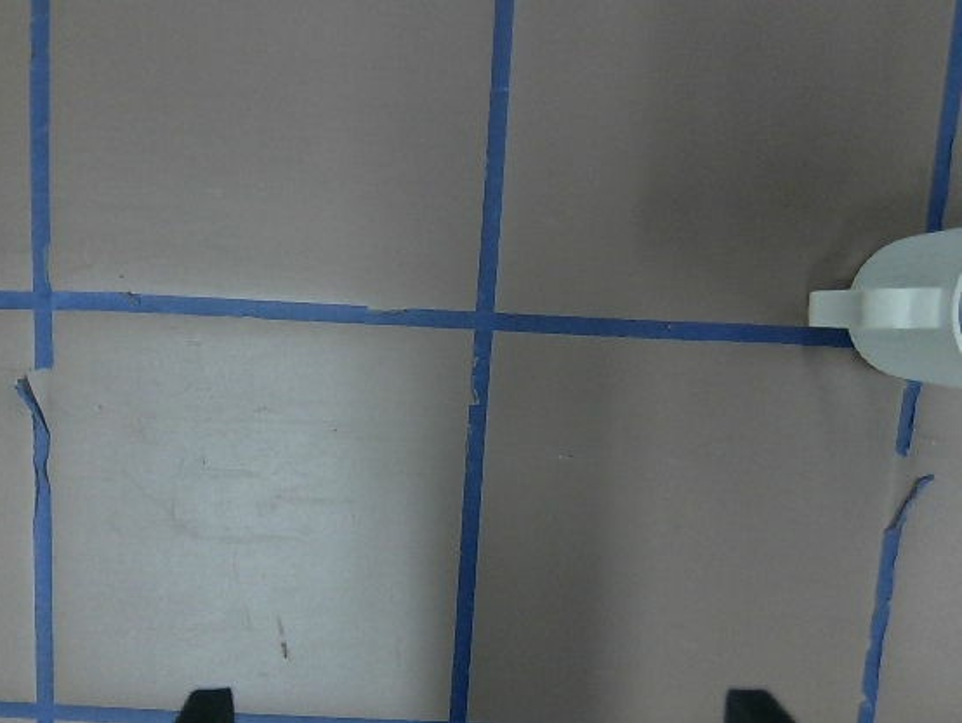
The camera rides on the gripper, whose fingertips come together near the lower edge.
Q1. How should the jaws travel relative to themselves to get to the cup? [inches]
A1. right: 8.0, up: 3.3 and forward: 8.3

